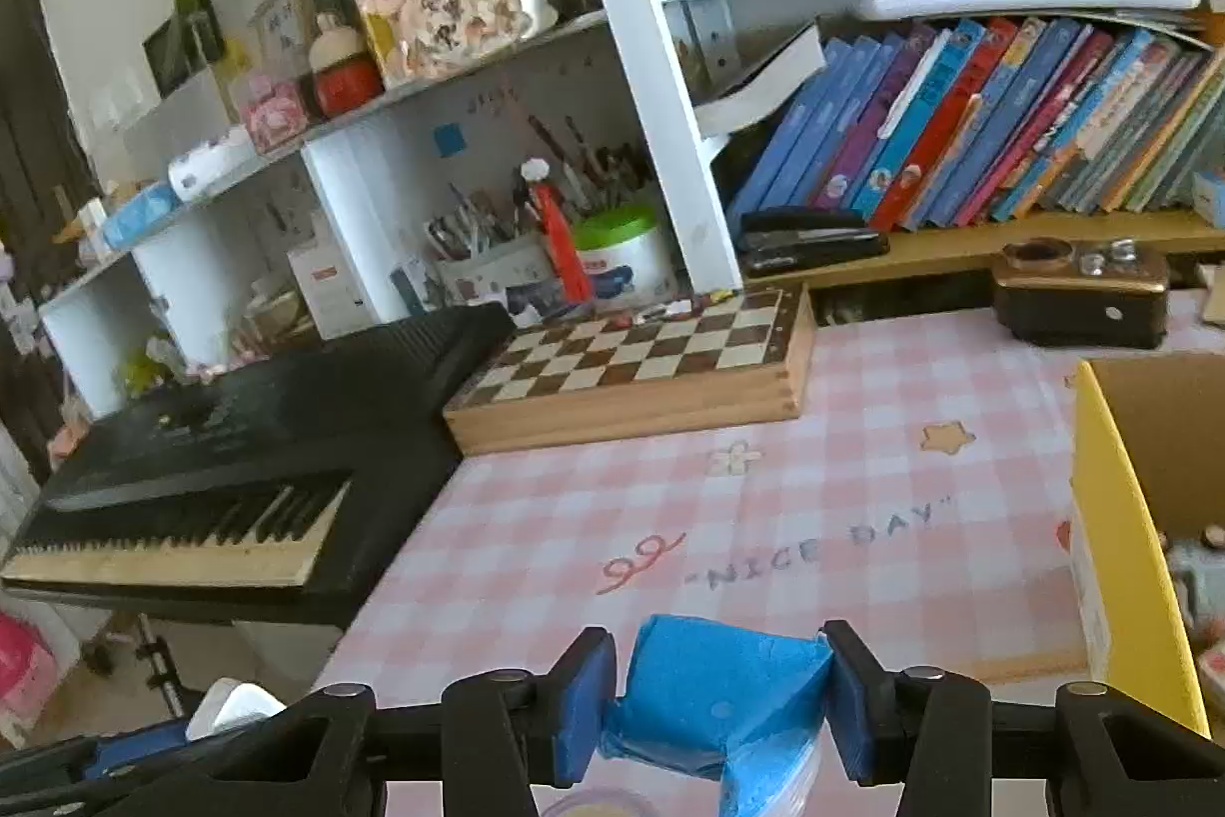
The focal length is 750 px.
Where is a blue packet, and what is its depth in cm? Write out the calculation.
Pixel: (720, 703)
Endpoints: (627, 683), (809, 752)
Span in the image = √((809 - 627)² + (752 - 683)²) = 195 px
Actual span ≈ 3.4 cm
Distance = focal length · actual span / span in the image = 750 · 3.4 / 195 = 13.1 cm
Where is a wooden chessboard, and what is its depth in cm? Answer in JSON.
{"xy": [582, 382], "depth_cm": 54.6}
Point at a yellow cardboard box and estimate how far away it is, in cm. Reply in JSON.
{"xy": [1181, 441], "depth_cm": 28.4}
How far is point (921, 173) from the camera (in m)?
0.61
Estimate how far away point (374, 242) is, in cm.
77.4
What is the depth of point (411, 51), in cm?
52.2
